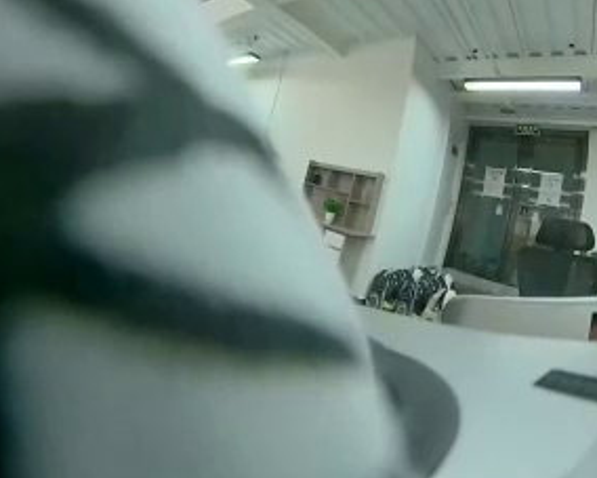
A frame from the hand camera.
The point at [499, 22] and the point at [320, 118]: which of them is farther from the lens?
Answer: The point at [320, 118]
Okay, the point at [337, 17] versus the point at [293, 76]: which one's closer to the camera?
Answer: The point at [337, 17]
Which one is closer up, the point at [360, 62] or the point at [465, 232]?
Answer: The point at [360, 62]
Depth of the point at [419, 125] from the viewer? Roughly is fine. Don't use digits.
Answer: Three hundred twenty centimetres
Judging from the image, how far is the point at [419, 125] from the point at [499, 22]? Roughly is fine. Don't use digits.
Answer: One hundred thirty centimetres
